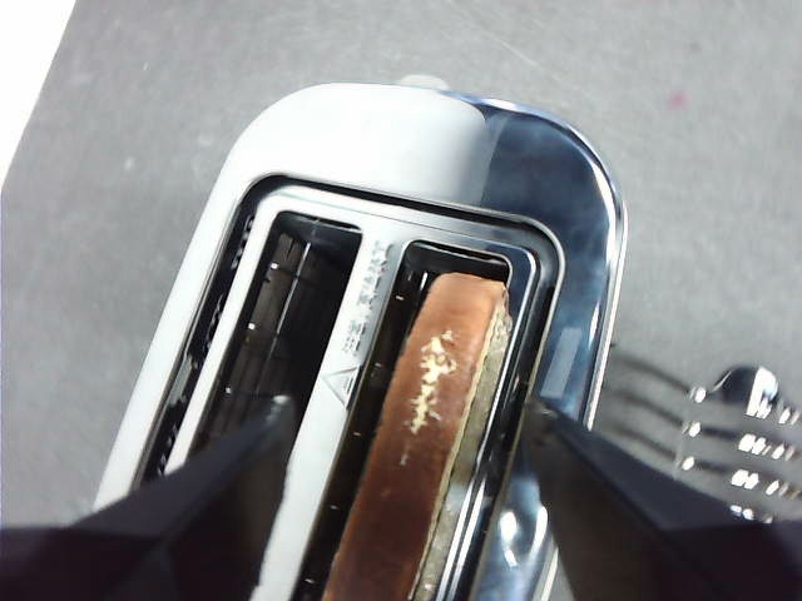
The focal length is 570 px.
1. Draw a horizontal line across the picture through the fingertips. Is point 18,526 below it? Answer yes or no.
Yes.
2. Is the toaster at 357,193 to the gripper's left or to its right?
left
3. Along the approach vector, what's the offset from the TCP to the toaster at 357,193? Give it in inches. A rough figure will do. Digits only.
4
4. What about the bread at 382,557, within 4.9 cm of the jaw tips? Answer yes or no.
Yes.
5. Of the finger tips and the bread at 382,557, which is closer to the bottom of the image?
The bread at 382,557.
